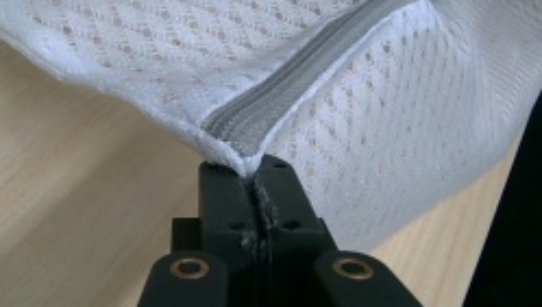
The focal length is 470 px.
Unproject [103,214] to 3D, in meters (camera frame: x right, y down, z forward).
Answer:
(-0.048, 0.018, 0.130)

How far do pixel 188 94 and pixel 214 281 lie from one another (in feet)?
0.17

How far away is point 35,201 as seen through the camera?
0.12m

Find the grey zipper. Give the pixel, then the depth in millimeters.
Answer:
(305, 59), 134 millimeters

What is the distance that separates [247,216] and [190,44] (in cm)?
6.5

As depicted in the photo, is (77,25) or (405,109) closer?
(77,25)

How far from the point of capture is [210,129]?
0.10 meters

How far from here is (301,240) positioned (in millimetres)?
79

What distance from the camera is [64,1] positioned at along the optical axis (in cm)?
12.2

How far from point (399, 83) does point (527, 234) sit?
0.736 ft

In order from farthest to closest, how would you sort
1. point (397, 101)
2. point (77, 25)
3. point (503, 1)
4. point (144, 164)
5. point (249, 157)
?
point (503, 1) → point (397, 101) → point (144, 164) → point (77, 25) → point (249, 157)

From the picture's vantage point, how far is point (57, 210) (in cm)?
12.4

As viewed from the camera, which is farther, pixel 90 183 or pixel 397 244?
pixel 397 244

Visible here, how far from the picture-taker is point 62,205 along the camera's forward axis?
12.5 cm

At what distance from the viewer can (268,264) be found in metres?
0.08

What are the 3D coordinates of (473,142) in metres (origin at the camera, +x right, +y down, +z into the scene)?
(0.075, -0.004, 0.192)

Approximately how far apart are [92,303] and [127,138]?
0.05 m

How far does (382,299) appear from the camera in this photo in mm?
66
